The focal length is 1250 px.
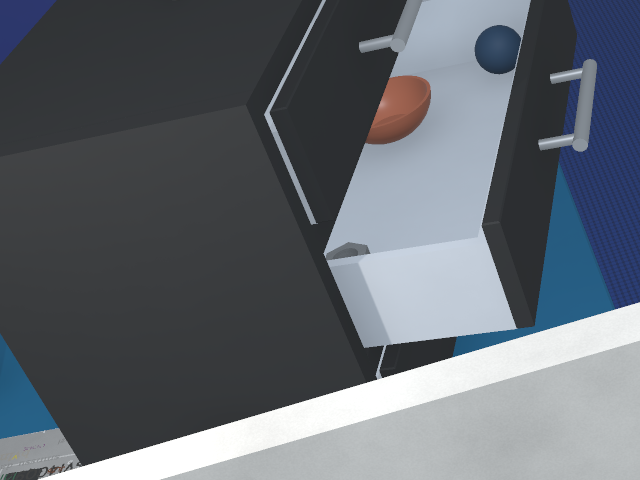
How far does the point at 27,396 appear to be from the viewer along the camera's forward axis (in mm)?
1191

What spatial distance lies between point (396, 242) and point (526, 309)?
0.549 feet

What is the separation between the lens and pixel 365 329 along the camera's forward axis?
84.9cm

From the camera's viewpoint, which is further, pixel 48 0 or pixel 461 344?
pixel 48 0

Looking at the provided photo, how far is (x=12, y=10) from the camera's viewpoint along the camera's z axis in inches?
64.26

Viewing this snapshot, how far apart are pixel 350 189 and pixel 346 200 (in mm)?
16

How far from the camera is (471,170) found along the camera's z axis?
3.266ft

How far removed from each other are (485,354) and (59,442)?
0.701 metres

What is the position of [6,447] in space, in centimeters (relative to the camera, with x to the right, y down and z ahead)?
(-27.3, 18.1, 109.3)

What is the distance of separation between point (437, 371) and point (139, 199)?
1.264 ft

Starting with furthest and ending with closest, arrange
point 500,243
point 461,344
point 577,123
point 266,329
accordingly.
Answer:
1. point 461,344
2. point 577,123
3. point 266,329
4. point 500,243

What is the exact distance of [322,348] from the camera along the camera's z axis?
2.723ft

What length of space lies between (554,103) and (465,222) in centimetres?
12.8

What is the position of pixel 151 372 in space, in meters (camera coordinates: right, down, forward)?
(-0.119, 0.093, 0.882)

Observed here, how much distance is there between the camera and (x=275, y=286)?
0.807 metres

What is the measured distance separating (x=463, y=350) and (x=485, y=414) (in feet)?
1.925

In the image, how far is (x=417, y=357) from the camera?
908 millimetres

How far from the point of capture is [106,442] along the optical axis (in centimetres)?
93.8

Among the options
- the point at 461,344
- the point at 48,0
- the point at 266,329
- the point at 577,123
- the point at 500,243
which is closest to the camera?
the point at 500,243

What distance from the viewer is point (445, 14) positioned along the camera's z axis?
3.713ft

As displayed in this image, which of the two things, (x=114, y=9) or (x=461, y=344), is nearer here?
(x=114, y=9)

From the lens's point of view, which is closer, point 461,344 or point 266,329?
point 266,329

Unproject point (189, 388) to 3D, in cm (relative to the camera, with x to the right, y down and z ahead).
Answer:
(-9.2, 10.5, 88.2)
